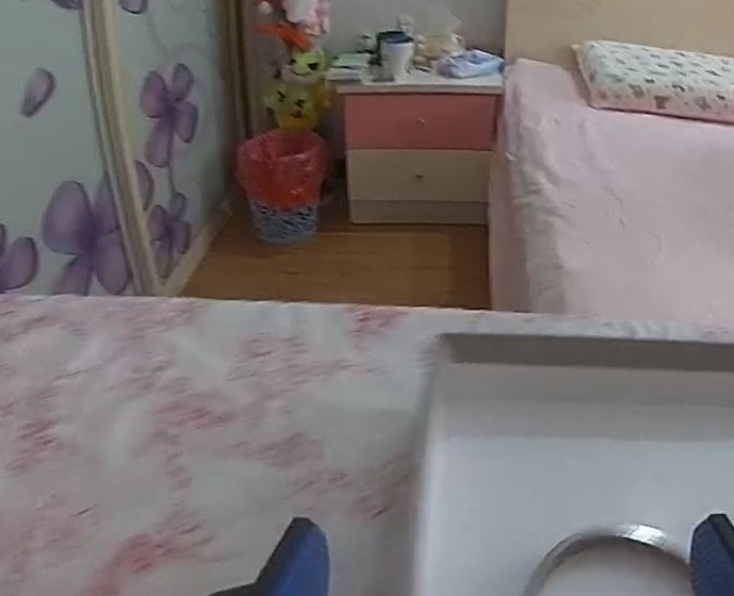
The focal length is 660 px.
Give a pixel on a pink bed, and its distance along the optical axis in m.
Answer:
(674, 203), 1.125 m

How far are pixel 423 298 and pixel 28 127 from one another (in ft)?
3.40

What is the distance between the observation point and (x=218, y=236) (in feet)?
6.66

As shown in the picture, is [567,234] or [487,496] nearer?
[487,496]

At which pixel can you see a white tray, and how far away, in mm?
[727,353], 243 mm

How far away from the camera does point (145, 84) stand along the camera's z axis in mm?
1520

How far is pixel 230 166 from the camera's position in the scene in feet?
7.03

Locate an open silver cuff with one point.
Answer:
[600,541]

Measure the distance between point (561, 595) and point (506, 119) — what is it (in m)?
1.59

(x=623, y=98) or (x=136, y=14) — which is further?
(x=623, y=98)

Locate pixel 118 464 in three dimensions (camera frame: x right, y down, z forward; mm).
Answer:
(-107, 66, 256)

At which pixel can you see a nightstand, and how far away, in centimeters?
[418, 141], 185.6 centimeters

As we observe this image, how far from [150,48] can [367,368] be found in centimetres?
150.0

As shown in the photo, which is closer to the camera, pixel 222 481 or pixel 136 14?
pixel 222 481

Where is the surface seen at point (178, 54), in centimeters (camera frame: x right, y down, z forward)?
(-54.3, -66.8, 167.6)

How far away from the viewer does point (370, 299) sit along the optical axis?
1680mm

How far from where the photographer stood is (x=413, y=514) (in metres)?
0.19

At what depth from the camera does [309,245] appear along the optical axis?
194.4cm

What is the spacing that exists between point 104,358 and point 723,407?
0.30 meters

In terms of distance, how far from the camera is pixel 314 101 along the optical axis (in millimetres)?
1941

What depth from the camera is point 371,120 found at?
1.85 metres
